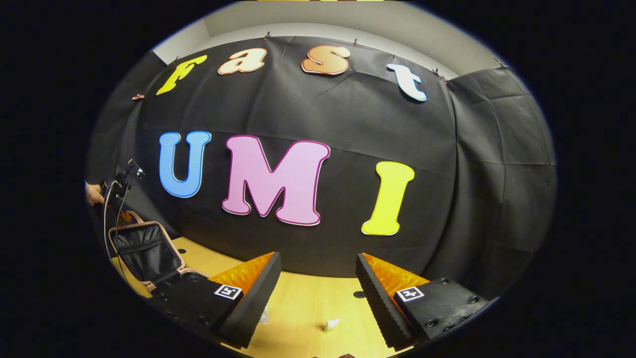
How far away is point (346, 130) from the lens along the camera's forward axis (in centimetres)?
51.7

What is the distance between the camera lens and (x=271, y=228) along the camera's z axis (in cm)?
52.6

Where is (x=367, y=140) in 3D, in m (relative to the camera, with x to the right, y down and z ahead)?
(0.172, -0.172, 0.524)

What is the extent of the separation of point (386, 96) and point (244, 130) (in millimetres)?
579

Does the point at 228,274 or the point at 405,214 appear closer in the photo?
the point at 228,274

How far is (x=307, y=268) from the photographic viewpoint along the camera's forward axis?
22.71 inches

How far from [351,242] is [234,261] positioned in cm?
56.5

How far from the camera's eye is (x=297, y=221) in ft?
1.713

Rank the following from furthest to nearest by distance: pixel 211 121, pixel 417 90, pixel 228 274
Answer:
pixel 417 90, pixel 211 121, pixel 228 274

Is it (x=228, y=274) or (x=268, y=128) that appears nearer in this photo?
(x=228, y=274)

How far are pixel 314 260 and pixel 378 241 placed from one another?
266 mm

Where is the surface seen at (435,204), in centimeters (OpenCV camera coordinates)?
(51.5, 10.4, 56.6)

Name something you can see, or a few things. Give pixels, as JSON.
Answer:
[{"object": "open suitcase", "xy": [144, 251]}, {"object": "small white skin care tube", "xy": [330, 325]}]

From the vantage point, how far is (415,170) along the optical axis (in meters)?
0.546

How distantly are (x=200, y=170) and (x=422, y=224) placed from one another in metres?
0.930

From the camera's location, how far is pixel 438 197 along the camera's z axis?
22.32 inches

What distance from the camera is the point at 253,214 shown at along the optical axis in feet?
1.690

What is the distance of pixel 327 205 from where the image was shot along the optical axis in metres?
0.524
